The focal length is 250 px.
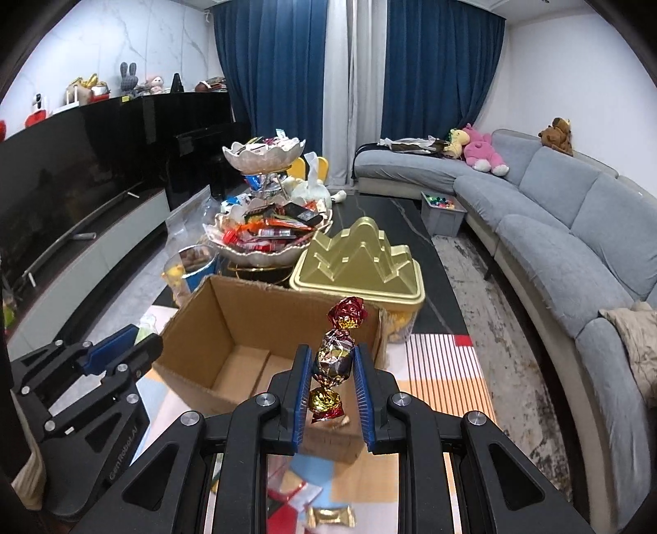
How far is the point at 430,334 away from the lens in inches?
16.99

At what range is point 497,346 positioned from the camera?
86.4 centimetres

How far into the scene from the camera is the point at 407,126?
2.114m

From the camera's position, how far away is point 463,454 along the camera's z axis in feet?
0.177

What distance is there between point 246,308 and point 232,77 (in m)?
2.795

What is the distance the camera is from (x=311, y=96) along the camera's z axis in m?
1.927

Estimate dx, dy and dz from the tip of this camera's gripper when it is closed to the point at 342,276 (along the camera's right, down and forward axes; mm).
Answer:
(13, -46, 235)

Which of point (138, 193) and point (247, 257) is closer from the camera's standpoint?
point (247, 257)

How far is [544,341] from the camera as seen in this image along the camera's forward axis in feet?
2.246

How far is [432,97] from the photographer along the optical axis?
6.134ft

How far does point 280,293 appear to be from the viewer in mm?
295

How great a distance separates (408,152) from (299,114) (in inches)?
44.48

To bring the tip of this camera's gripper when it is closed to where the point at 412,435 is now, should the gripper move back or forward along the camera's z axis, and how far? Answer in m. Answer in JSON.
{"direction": "back", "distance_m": 0.073}

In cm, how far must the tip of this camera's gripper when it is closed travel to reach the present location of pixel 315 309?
17.0

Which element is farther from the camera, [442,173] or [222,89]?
[222,89]

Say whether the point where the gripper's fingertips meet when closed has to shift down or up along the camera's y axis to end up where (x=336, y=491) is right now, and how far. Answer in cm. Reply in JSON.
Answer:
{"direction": "down", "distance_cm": 21.6}

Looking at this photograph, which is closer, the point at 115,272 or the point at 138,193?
the point at 115,272

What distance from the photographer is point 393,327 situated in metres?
0.393

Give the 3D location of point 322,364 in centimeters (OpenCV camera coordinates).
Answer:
(-0.4, 3.5, 10.6)

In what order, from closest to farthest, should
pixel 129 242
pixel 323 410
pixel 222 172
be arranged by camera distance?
pixel 323 410 → pixel 129 242 → pixel 222 172

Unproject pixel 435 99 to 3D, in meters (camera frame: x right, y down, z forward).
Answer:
(1.023, -1.822, 1.879)

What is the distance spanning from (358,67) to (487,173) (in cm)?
154.9

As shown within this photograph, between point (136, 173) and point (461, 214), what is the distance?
2.256 m

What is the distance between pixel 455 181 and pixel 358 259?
1614mm

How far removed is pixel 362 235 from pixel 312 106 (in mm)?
2309

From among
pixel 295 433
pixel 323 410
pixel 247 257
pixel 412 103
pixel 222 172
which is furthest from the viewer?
pixel 412 103

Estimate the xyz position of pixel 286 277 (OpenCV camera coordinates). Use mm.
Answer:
(-101, -13, 556)
